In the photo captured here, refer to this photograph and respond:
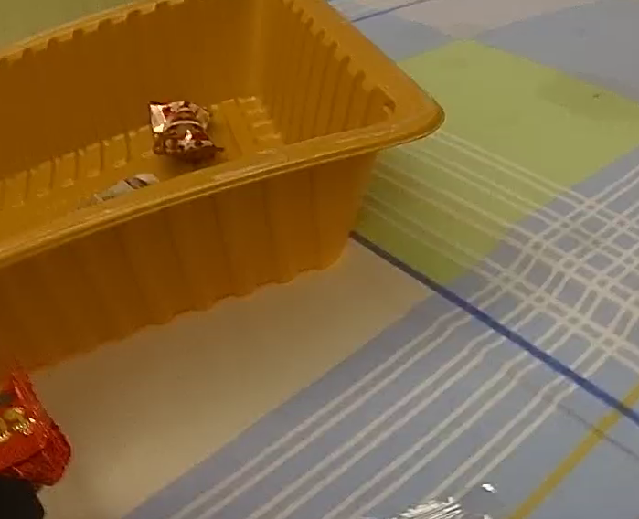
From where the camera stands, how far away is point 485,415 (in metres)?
0.190

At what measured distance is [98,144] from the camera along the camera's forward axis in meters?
0.360

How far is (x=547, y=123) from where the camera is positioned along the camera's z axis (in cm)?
31.6

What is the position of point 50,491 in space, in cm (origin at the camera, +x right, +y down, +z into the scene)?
(-8.7, 6.7, 19.4)

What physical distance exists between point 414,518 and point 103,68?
286mm

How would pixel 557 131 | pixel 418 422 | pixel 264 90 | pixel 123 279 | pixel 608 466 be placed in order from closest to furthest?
1. pixel 608 466
2. pixel 418 422
3. pixel 123 279
4. pixel 557 131
5. pixel 264 90

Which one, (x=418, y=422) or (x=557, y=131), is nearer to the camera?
(x=418, y=422)

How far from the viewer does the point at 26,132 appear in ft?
1.139

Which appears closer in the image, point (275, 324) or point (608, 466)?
point (608, 466)

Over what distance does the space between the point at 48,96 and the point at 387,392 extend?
0.257 meters

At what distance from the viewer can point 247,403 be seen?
209 millimetres

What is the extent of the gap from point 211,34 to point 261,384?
0.719 feet

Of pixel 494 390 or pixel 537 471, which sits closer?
pixel 537 471

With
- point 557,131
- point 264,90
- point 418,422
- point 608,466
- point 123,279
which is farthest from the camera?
point 264,90

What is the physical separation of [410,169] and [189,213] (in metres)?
0.125

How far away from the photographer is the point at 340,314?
0.233 metres

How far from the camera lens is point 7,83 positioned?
0.335m

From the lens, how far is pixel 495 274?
0.777ft

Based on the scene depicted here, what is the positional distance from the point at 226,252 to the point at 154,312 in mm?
36

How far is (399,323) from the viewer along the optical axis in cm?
22.5

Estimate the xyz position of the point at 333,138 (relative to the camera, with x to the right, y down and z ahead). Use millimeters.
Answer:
(3, -35, 197)

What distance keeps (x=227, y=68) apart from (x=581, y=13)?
0.833 feet

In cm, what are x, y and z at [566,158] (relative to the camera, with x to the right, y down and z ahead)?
(10.8, -4.8, 29.1)
